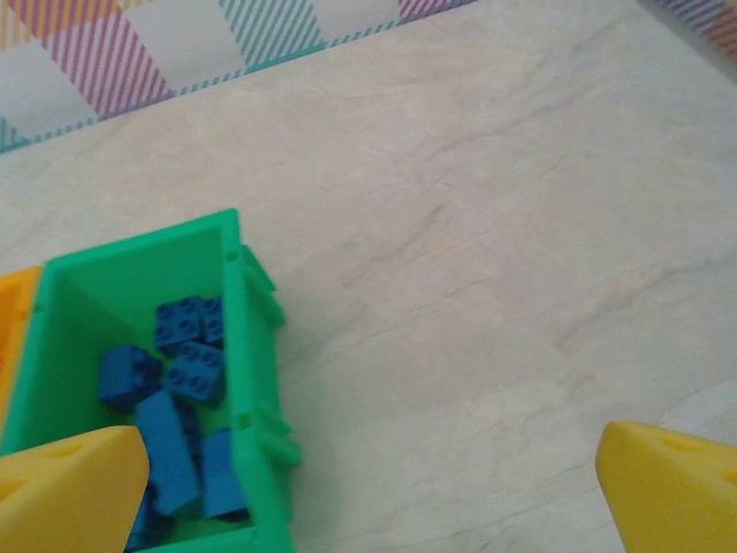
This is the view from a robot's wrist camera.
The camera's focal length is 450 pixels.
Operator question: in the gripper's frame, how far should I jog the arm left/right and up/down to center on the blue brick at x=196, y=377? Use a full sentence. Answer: It's 3.9 in left and 3.8 in down in the gripper's frame.
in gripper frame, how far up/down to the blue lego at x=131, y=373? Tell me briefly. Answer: Shift 3.8 in down.
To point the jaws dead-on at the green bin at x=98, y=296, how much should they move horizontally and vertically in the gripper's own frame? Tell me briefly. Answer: Move 6.6 in left and 2.4 in down.
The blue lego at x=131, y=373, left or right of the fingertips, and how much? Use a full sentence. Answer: Centering the tool tip on the blue lego at x=131, y=373 calls for a sideways translation of 5.5 in left.
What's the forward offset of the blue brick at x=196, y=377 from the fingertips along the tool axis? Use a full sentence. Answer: The remaining forward travel before the fingers are even with the blue brick at x=196, y=377 is 5.6 in.
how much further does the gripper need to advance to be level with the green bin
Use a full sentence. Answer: Ignoring sideways offset, the green bin is ahead of the fingertips along the gripper's axis by 7.0 in.
